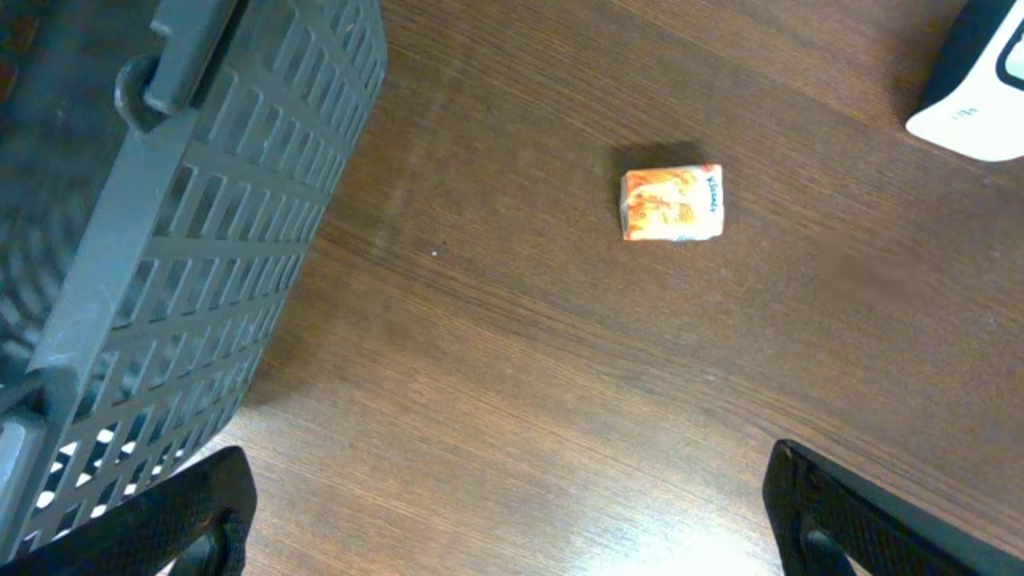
Is a finger opening of 3 cm too small for the orange packet? yep
Imagine someone sliding the orange packet over to the scanner. Right or left, in the image? right
So in this shot, is the grey slatted basket @ x=191, y=240 right or left of the orange packet? left
The orange packet is fixed in place. Closer to the camera or farther from it: which way does the grey slatted basket @ x=191, y=240 have to go to reach it? farther
The scanner remains still. In the picture, must the orange packet travel down or up to get to it? up
Quick one: in the image, is the grey slatted basket @ x=191, y=240 down or up from the scanner? down
From the camera's point of view, does the scanner need to move closer or farther to get to the grey slatted basket @ x=191, y=240? closer
